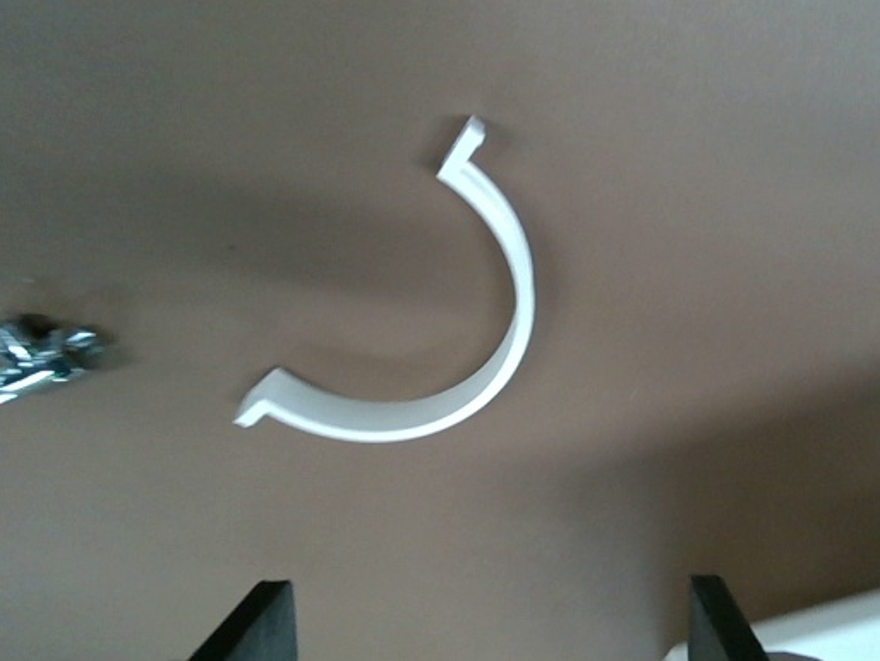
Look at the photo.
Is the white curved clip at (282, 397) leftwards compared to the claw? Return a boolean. True
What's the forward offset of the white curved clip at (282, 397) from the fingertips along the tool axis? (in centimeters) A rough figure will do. Looks like 17 centimeters.
